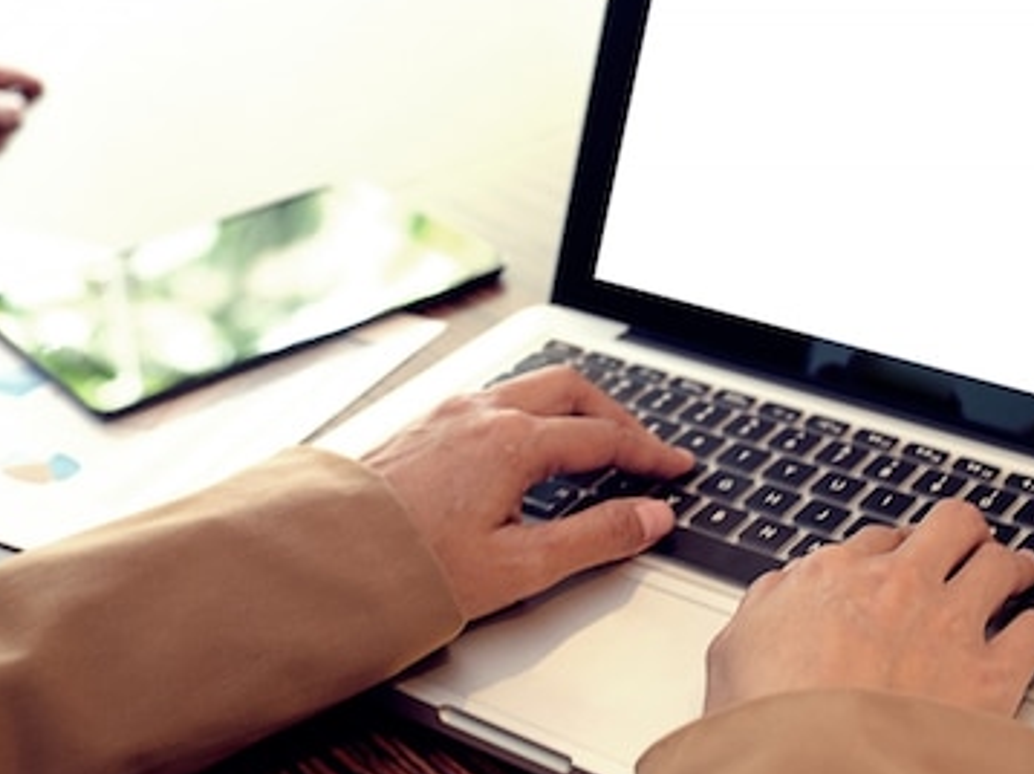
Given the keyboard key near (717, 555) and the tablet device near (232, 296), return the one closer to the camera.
Closer: the keyboard key
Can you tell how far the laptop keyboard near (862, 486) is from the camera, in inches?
It's about 39.1 inches away.
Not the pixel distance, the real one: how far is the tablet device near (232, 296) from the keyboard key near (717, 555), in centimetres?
Roughly 29.6 centimetres in a straight line.
